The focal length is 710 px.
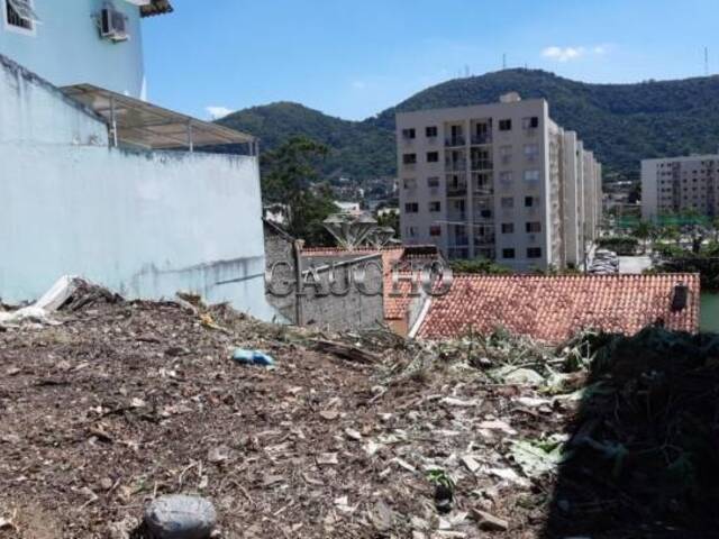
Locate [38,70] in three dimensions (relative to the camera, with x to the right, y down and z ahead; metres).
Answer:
(-5.53, -3.44, 12.23)

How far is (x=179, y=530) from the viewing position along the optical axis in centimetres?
362

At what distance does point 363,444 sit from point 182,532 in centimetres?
151

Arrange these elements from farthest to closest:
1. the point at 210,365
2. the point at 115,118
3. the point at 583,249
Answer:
the point at 583,249 > the point at 115,118 > the point at 210,365

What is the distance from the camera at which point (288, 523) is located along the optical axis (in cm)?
391

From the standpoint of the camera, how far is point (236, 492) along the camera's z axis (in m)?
4.15

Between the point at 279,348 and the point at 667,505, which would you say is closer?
the point at 667,505

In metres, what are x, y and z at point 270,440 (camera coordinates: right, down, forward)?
(-0.60, 1.16, 4.80)

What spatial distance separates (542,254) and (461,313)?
36.2 meters

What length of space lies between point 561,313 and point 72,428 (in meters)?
12.7

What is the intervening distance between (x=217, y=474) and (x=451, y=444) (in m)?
1.59

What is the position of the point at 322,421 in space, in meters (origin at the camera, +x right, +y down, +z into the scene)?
(-0.27, 1.11, 5.18)

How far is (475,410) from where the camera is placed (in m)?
5.44

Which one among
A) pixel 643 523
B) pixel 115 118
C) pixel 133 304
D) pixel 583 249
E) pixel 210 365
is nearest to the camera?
pixel 643 523

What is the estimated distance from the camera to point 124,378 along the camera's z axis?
5555 mm

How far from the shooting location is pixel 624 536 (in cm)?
396

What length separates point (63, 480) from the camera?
13.5 ft

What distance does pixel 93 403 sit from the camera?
16.7ft

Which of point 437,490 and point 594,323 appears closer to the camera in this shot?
point 437,490

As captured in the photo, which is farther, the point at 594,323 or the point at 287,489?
the point at 594,323

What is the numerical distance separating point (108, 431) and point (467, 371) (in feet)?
10.6

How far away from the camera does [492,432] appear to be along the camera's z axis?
199 inches

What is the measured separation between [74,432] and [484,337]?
4.75 metres
